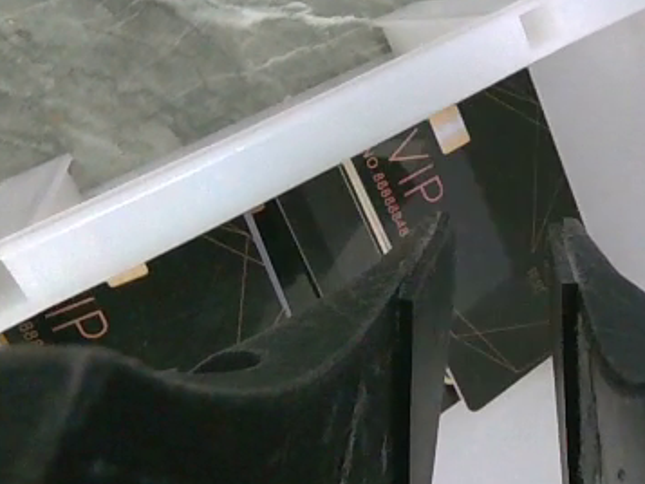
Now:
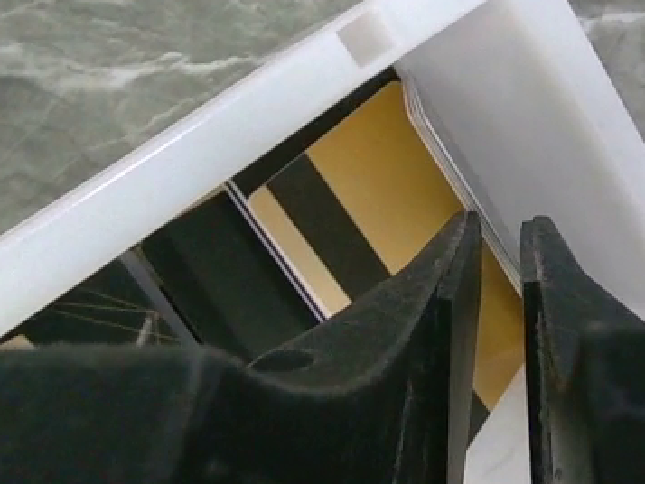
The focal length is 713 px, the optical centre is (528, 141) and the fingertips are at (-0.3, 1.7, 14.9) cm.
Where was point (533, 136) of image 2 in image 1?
[634, 138]
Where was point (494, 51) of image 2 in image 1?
[626, 58]
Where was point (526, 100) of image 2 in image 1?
[643, 108]
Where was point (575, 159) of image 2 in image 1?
out of view
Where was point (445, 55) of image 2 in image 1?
[580, 54]
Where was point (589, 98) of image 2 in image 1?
out of view
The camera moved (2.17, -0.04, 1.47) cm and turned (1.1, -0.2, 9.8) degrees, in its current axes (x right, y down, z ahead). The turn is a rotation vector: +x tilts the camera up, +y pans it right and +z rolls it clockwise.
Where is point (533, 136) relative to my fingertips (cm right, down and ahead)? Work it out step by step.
In image 1: (634, 138)
Lens distortion: small
With the camera's turn undone = (634, 138) rotated by (-1.1, 0.2, -9.8) degrees = (636, 133)
Shift in x = 636 - 533 = 103 px
Pixels from centre = 636 - 528 = 108 px
Depth = (focal length · move right - pixels from centre · move ahead) / shift = (713 · 2.17 - 108 · 1.47) / 103 = (1547.21 - 158.76) / 103 = 1388.45 / 103 = 13.5 cm
Right of the camera = (x - centre x) · depth / focal length = (533 - 528) · 13.5 / 713 = 0.1 cm
Down from the camera = (y - centre y) · depth / focal length = (136 - 141) · 13.5 / 713 = -0.1 cm
Offset = (right, down, depth) - fingertips = (0.1, -0.1, 13.5) - (-0.3, 1.7, 14.9) = (0.4, -1.8, -1.4) cm
Between the fingers? no
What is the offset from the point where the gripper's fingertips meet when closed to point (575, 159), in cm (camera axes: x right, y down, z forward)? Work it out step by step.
In image 1: out of view, so can't triangulate
Depth by eye ≈ 13.8 cm
Right of the camera = (x - centre x) · depth / focal length = (575 - 528) · 13.8 / 713 = 0.9 cm
Down from the camera = (y - centre y) · depth / focal length = (159 - 141) · 13.8 / 713 = 0.3 cm
Offset = (right, down, depth) - fingertips = (0.9, 0.3, 13.8) - (-0.3, 1.7, 14.9) = (1.2, -1.4, -1.1) cm
Between the fingers? maybe
